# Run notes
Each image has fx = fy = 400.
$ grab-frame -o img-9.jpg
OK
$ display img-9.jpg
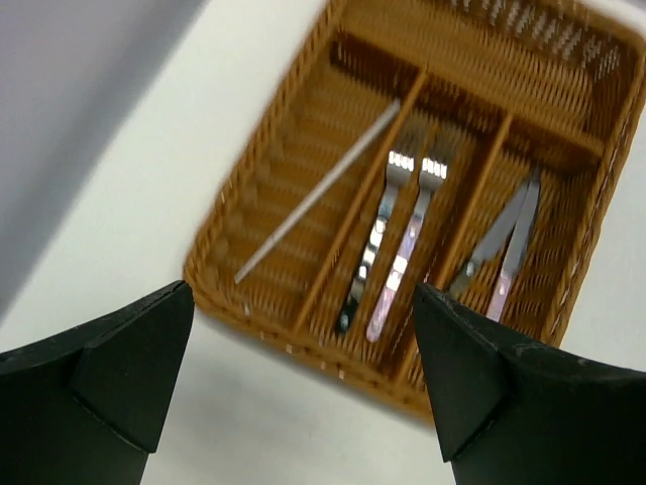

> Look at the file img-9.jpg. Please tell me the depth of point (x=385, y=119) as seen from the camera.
15.3 inches
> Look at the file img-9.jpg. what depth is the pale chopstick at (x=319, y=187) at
14.8 inches
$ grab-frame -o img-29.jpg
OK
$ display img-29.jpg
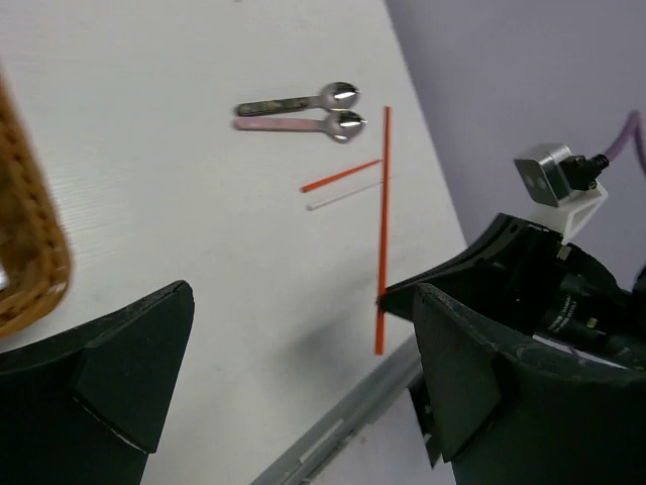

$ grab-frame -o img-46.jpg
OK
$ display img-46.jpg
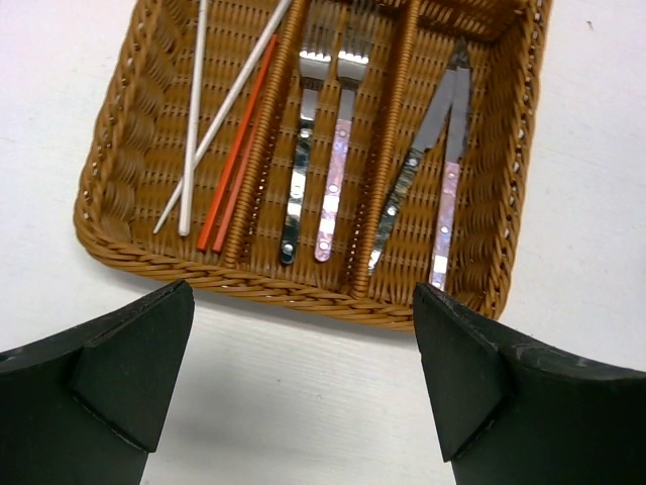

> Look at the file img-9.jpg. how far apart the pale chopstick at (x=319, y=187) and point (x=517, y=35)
10.3 inches
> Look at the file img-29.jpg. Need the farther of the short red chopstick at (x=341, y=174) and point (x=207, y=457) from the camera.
the short red chopstick at (x=341, y=174)
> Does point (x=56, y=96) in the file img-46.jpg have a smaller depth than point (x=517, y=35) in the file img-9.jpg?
yes
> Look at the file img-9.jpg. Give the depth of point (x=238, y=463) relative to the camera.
13.4 inches
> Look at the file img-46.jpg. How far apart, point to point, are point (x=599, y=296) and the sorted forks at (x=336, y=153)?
10.5 inches
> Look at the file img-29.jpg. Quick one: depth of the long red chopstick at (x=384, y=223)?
22.8 inches
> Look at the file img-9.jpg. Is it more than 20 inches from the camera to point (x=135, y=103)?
no
